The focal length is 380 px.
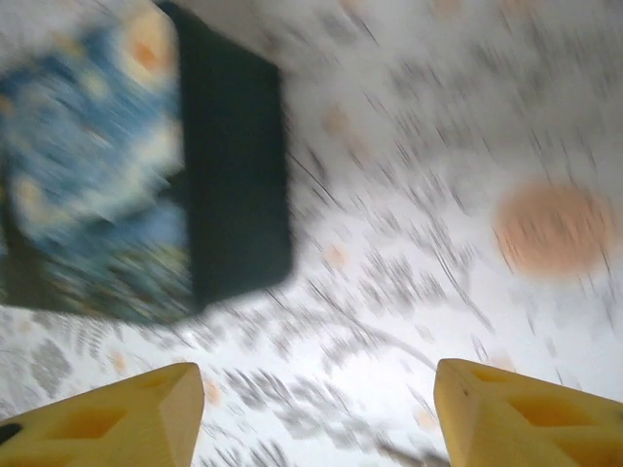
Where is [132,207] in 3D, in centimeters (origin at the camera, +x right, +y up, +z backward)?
(-7.3, 1.0, -15.3)

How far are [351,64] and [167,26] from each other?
8.5cm

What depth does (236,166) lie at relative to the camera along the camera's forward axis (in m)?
0.166

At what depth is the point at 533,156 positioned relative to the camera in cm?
14.9

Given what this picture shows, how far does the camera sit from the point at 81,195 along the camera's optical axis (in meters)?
0.171

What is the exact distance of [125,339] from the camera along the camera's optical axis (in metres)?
0.292

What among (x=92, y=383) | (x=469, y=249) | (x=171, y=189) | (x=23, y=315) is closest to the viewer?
(x=171, y=189)

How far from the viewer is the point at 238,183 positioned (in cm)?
16.7

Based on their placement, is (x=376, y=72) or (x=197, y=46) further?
(x=376, y=72)

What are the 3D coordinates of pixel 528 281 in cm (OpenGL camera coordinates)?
(8.7, -2.0, -15.3)

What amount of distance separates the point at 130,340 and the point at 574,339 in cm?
28.3

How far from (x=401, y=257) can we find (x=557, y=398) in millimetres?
111

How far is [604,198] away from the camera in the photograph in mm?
139

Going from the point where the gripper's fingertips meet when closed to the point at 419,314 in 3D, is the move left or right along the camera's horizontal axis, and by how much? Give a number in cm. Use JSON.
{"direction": "right", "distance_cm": 4.8}

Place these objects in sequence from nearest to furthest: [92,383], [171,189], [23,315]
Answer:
[171,189]
[92,383]
[23,315]

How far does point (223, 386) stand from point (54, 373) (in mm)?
216

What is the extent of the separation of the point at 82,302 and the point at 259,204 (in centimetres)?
9.4

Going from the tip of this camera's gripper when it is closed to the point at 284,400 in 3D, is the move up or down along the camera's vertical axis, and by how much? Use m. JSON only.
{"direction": "down", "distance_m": 0.061}

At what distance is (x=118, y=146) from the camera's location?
0.155m

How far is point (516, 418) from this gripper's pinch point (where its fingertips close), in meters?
0.045

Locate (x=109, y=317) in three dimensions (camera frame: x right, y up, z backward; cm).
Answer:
(-9.0, -3.7, -16.6)

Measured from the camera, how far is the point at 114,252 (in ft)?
0.528

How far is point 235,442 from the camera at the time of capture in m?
0.243

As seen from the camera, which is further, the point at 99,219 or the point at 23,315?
the point at 23,315

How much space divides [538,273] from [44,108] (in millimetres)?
235

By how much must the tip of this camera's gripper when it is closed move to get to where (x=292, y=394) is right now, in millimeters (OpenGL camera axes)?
(-14, -57, -123)

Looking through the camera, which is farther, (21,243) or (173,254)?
(21,243)
